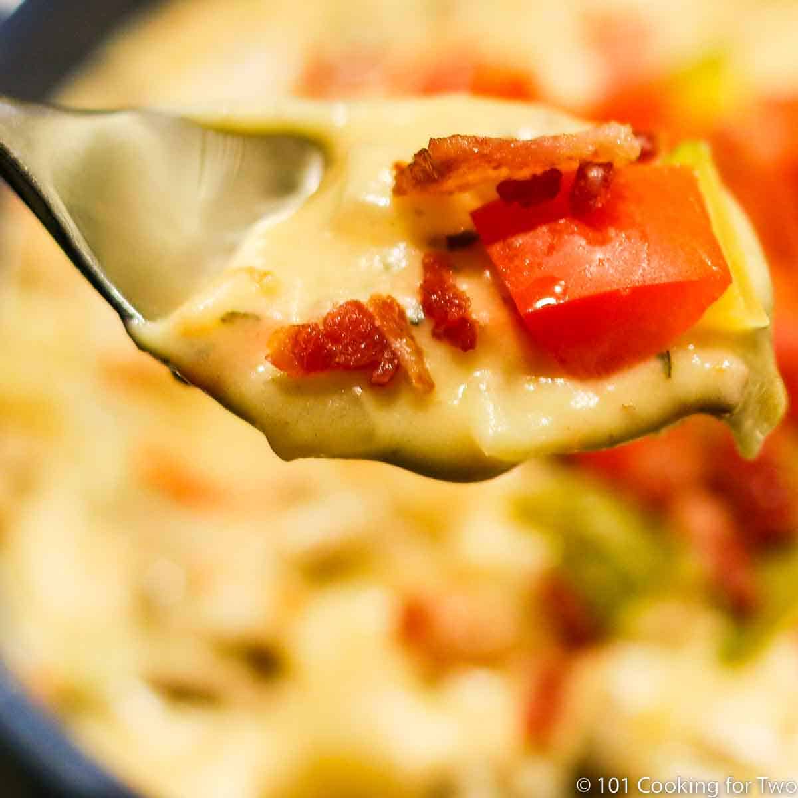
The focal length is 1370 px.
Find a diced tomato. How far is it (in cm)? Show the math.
Position in the image: (608, 267)
Edge pixels: (505, 282), (718, 251)
Span in the image = sqrt((718 - 505)**2 + (282 - 251)**2) = 215 px
Actual span ~ 1.6 cm
Depth = focal length * actual span / span in the image = 1370 * 1.6 / 215 = 10.2 cm
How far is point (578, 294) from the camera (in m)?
0.101
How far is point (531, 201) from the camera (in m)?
0.103
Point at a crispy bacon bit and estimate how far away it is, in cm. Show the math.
Position in the image: (511, 158)
Edge pixels: (396, 175), (635, 141)
Span in the image = sqrt((635 - 396)**2 + (175 - 141)**2) = 241 px
Actual span ~ 1.8 cm
Depth = focal length * actual span / span in the image = 1370 * 1.8 / 241 = 10.2 cm
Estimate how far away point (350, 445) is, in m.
0.103
